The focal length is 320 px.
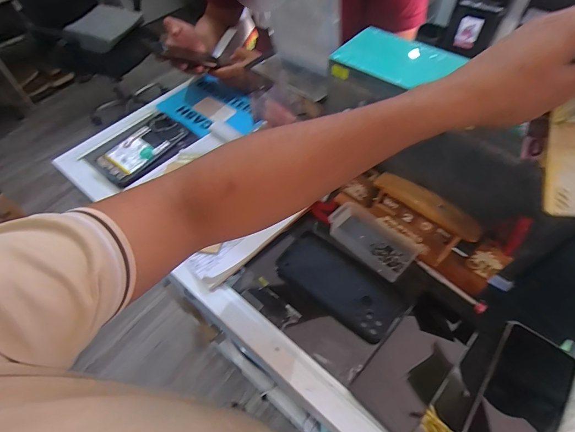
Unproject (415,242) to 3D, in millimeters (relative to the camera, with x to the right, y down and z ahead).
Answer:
(172, 36, 435)

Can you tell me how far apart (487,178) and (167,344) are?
1.370 metres

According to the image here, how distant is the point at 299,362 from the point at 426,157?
294 millimetres

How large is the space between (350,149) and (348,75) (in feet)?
0.550

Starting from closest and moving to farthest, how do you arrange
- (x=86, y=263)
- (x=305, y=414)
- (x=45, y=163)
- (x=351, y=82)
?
1. (x=86, y=263)
2. (x=351, y=82)
3. (x=305, y=414)
4. (x=45, y=163)

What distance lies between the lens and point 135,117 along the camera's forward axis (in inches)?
24.57

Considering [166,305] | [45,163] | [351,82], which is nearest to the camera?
[351,82]

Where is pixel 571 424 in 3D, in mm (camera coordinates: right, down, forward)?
(283, 207, 320)

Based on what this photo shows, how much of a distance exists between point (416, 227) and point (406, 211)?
25 mm

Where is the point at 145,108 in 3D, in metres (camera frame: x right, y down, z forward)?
(-0.280, -0.213, 0.635)

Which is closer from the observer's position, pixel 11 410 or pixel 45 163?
pixel 11 410

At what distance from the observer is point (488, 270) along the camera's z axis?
1.328 ft

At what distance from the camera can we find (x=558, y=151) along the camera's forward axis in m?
0.271

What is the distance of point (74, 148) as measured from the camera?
56.9 cm

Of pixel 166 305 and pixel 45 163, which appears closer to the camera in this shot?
pixel 166 305

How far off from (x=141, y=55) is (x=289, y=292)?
1528mm

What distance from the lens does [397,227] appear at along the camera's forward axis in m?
0.443

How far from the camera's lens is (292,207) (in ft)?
0.989

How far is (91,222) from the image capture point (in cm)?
22.0

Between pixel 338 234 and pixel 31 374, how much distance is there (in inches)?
14.58

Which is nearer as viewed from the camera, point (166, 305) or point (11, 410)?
point (11, 410)

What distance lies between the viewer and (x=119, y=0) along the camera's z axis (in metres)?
1.461

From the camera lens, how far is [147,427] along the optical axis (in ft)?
0.702
